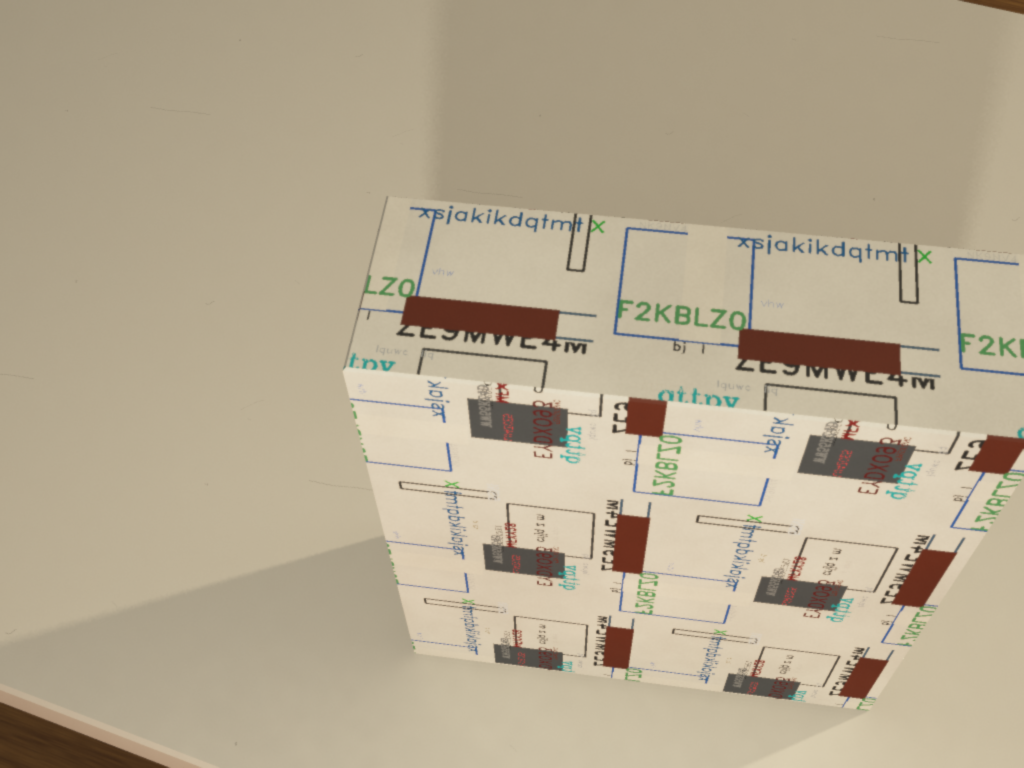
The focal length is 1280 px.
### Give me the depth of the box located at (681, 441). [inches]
Approximately 13.4 inches.

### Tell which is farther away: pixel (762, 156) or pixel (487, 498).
That's pixel (762, 156).

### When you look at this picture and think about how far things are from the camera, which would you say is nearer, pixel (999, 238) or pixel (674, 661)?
It looks like pixel (674, 661) is nearer.

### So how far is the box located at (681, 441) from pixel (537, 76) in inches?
About 15.2 inches apart.

